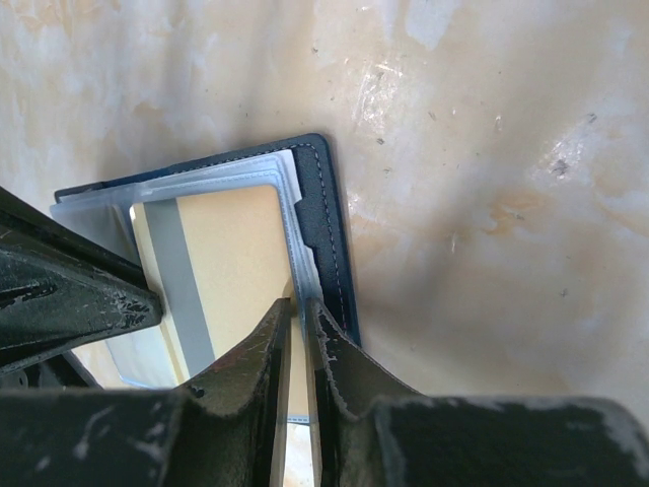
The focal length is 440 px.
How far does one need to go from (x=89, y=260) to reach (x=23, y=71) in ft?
0.55

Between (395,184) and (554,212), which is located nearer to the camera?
(554,212)

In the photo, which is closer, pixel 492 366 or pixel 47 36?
pixel 492 366

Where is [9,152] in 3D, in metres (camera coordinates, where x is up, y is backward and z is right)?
(0.060, -0.279, -0.207)

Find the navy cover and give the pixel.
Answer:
(332, 233)

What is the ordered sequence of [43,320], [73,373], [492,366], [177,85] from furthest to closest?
[73,373] > [177,85] > [43,320] > [492,366]

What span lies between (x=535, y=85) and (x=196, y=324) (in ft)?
0.46

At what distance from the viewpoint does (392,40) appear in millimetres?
121

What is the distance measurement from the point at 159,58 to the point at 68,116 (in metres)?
0.09

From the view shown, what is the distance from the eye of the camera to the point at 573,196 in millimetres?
104

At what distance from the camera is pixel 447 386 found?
132 mm

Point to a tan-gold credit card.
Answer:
(216, 255)

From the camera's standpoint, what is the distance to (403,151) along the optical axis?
0.413ft

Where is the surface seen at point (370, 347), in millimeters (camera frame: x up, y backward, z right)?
(-34, -145, 15)

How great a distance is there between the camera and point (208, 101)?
0.17 meters

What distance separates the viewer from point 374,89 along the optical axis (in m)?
0.13

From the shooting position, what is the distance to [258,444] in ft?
0.23

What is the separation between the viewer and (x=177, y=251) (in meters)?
0.16

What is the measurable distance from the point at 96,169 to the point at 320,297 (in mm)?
150
